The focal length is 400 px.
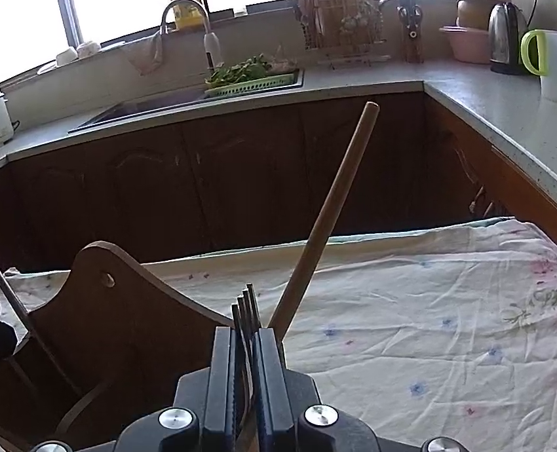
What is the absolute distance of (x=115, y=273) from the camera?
0.511 ft

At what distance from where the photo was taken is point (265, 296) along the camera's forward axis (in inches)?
15.64

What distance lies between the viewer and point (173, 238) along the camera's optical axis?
1346 mm

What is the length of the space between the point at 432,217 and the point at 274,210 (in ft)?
1.600

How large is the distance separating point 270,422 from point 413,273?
34.9 cm

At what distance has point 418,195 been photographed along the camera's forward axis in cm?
119.1

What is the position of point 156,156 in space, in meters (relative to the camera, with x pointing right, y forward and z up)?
(-0.375, 1.204, 0.219)

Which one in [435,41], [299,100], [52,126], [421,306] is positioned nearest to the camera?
[421,306]

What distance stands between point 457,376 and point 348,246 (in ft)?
0.656

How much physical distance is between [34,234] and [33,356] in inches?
56.86

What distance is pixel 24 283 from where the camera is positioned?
48.4 cm

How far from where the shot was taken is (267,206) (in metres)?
1.260

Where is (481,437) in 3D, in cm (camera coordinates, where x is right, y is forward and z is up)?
(14.4, 22.6, -14.3)

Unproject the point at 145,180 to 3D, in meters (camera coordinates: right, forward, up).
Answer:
(-0.425, 1.248, 0.149)

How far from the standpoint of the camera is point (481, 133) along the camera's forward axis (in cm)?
66.8

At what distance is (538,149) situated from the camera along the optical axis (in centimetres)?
50.4

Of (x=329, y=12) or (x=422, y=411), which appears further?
(x=329, y=12)

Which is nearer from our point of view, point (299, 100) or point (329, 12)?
point (299, 100)

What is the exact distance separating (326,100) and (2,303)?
0.932 meters

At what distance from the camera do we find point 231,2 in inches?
61.30

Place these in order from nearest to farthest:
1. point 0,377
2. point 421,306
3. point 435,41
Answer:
point 0,377 → point 421,306 → point 435,41

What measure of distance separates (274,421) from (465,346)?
28.1 cm

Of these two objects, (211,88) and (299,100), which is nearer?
(299,100)
